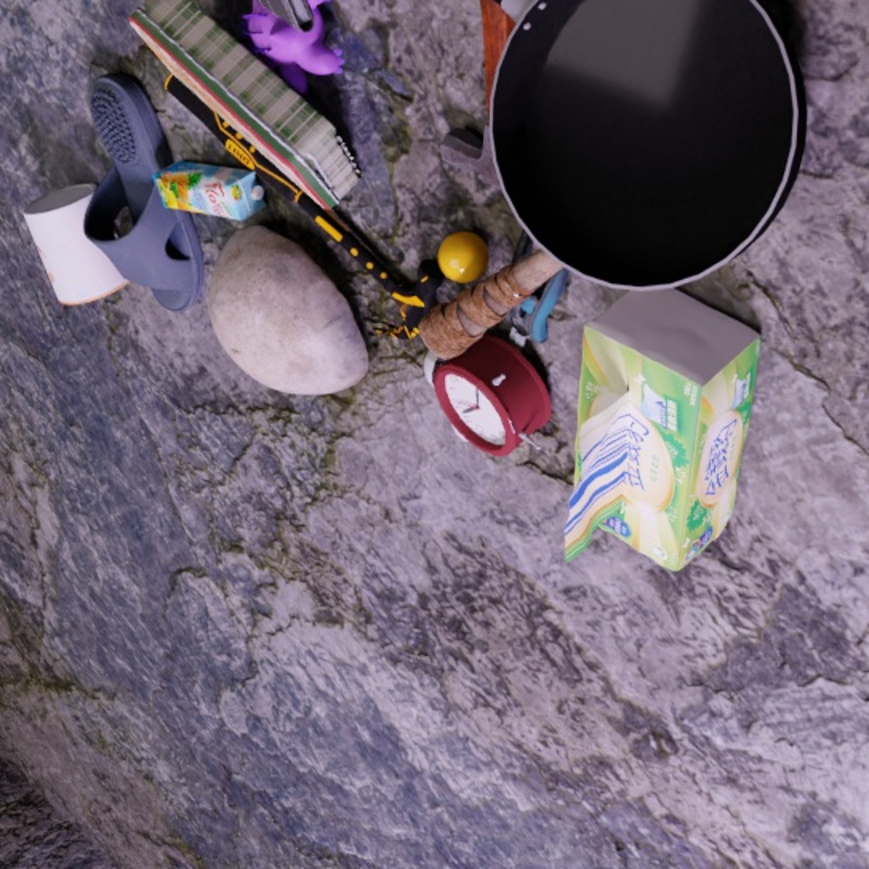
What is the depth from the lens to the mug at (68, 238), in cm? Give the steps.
Edges: (56, 190), (94, 301)
Real size across the line of sight ~ 12.4 cm
Size in the image = sqrt((94 - 56)**2 + (301 - 190)**2) = 117 px
Focal length ~ 1470 px
Depth = focal length * real size / size in the image = 1470 * 12.4 / 117 = 155.8 cm
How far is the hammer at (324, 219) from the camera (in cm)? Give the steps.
Edges: (164, 86), (442, 283)
Real size across the line of sight ~ 29.5 cm
Size in the image = sqrt((442 - 164)**2 + (283 - 86)**2) = 341 px
Depth = focal length * real size / size in the image = 1470 * 29.5 / 341 = 127.2 cm
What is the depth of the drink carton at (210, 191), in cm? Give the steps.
Edges: (155, 179), (264, 200)
Real size across the line of sight ~ 10.3 cm
Size in the image = sqrt((264 - 155)**2 + (200 - 179)**2) = 111 px
Depth = focal length * real size / size in the image = 1470 * 10.3 / 111 = 136.4 cm
